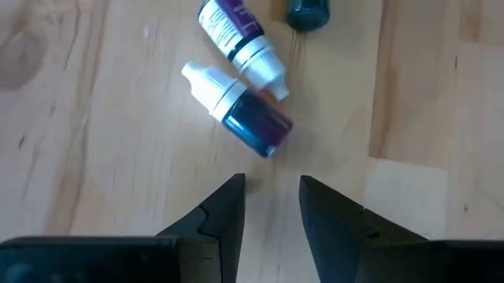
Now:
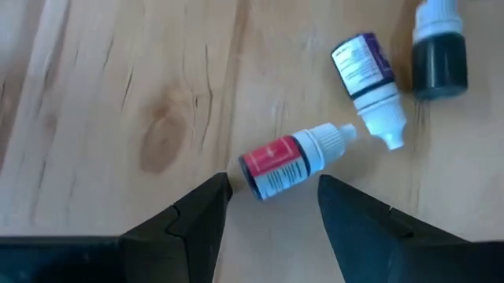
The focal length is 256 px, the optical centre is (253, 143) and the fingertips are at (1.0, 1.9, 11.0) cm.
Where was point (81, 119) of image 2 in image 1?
out of view
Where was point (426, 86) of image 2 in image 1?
[295, 7]
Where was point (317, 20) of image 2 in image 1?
out of view
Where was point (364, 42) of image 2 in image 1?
out of view
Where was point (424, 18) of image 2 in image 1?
out of view
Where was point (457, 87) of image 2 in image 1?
[322, 14]
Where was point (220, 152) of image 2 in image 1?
[86, 69]
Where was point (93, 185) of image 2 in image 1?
out of view
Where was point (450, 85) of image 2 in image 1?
[316, 7]
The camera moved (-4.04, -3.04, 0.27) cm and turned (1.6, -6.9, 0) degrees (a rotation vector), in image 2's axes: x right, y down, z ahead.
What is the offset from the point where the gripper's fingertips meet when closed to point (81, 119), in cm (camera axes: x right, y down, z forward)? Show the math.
Same point in image 1: out of view, so can't triangulate
Depth ≈ 10.8 cm
Right of the camera = (x - centre x) × depth / focal length = (81 - 253) × 10.8 / 256 = -7.3 cm
Down from the camera = (y - centre y) × depth / focal length = (119 - 143) × 10.8 / 256 = -1.0 cm
Offset = (right, down, depth) - fingertips = (-7.3, -1.0, 10.8) - (1.0, 1.9, 11.0) = (-8.3, -2.9, -0.2) cm
If I closed now, would that point be between the fingertips? no
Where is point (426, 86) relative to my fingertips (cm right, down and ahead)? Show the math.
Same point in image 1: (295, 7)
Lens distortion: small
Corrected for the turn = (295, 7) rotated by (-1.6, 6.9, 0) degrees = (327, 12)
Parallax in x = 327 - 426 = -99 px
Pixels from centre = 327 - 253 = 74 px
Depth = (focal length × move right - pixels from centre × move ahead) / parallax = (256 × (-4.04) - 74 × 0.27) / (-99) = (-1034.24 - 19.98) / (-99) = -1054.22 / (-99) = 10.6 cm
Right of the camera = (x - centre x) × depth / focal length = (426 - 253) × 10.6 / 256 = 7.2 cm
Down from the camera = (y - centre y) × depth / focal length = (86 - 143) × 10.6 / 256 = -2.4 cm
Offset = (right, down, depth) - fingertips = (7.2, -2.4, 10.6) - (1.0, 1.9, 11.0) = (6.2, -4.3, -0.4) cm
If I closed now, would that point be between the fingertips? no
